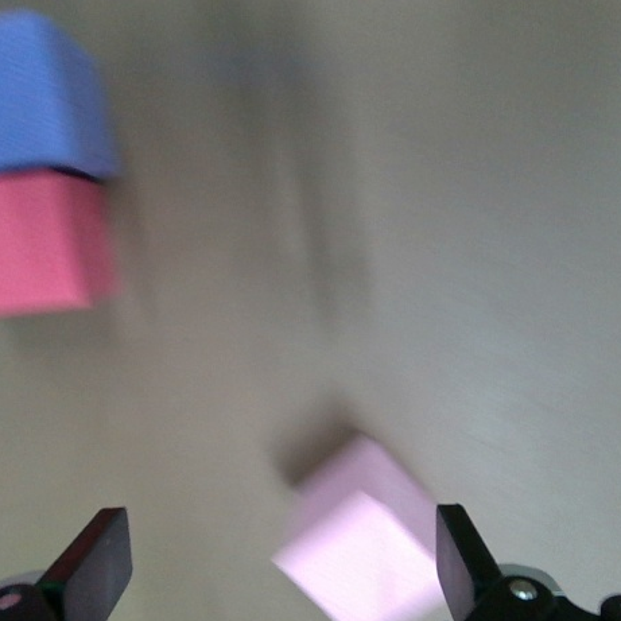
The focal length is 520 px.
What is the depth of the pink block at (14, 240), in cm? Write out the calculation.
Physical span ≈ 6.1 cm
Opposite edges: (7, 173), (22, 313)
Span in the image = sqrt((22 - 7)^2 + (313 - 173)^2) = 141 px
Distance from the camera = focal length * physical span / span in the image = 520 * 6.1 / 141 = 22.5 cm
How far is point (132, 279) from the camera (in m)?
0.295
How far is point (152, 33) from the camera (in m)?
0.268
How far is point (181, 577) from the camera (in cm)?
33.2
